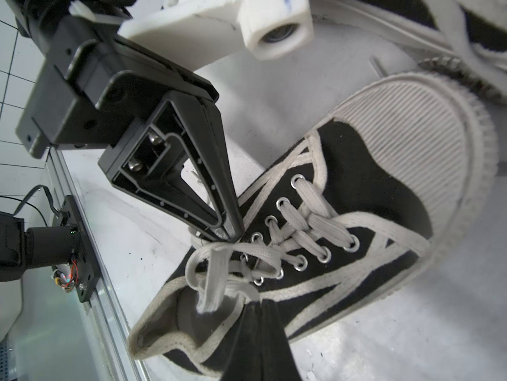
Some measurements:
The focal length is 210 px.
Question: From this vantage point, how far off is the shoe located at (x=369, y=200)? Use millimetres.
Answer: about 111 mm

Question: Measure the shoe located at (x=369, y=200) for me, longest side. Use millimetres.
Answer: about 224 mm

